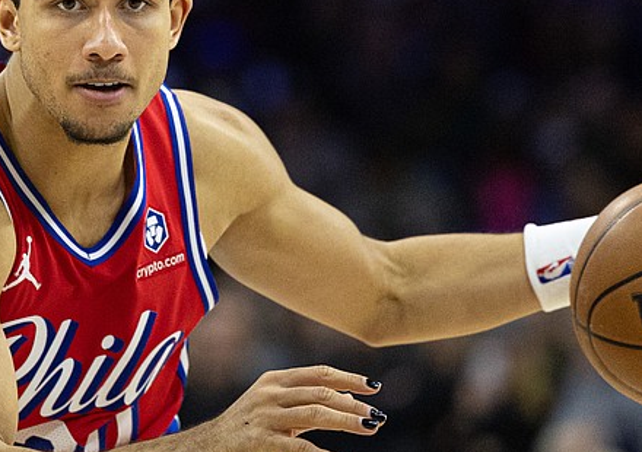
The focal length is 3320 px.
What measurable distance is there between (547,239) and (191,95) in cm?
98

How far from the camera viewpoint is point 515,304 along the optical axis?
8428mm

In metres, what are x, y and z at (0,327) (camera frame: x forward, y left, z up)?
(6.62, 0.64, -0.20)

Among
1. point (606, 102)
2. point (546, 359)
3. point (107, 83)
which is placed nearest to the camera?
point (107, 83)

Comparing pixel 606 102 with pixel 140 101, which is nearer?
pixel 140 101

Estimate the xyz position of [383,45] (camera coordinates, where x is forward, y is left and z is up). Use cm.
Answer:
(2034, -38, 111)

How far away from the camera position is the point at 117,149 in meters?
7.45

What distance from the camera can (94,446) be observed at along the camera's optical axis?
24.7 feet

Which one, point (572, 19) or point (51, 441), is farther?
point (572, 19)

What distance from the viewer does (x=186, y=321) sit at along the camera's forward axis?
7.75 metres

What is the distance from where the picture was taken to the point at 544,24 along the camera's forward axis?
20233 mm

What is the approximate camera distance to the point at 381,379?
14.9 meters

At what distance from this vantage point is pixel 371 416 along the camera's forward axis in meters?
5.98

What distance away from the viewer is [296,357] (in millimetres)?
15827

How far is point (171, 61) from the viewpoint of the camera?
1981 cm

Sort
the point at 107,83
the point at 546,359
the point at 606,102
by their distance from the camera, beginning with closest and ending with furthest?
the point at 107,83 < the point at 546,359 < the point at 606,102

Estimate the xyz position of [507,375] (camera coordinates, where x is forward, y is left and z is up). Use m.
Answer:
(14.33, -0.80, -0.65)

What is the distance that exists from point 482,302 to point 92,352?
1431 millimetres

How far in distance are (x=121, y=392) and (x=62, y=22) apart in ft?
3.38

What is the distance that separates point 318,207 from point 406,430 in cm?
642

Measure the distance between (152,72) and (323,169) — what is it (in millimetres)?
11896

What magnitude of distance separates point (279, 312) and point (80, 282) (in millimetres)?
9449
